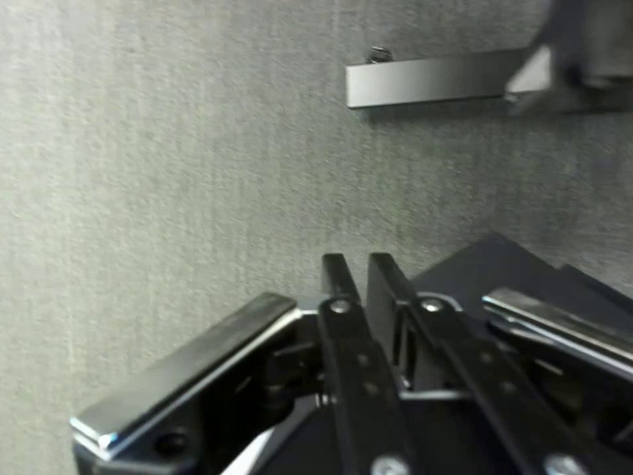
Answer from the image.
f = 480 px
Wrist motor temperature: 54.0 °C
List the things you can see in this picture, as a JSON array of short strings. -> ["black gripper with two fingers", "grey textured surface", "grey bar-shaped object", "small dark coiled item", "dark flat angular object", "blurry dark object in the top right corner"]
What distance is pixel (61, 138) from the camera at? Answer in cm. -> 107.5 cm
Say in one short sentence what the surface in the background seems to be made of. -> It seems to be made of a woven grey fabric.
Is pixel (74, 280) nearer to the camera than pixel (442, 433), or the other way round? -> pixel (442, 433)
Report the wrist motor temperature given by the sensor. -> 54.0 °C
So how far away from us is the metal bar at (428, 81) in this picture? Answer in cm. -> 81.3 cm
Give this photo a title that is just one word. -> Gripper
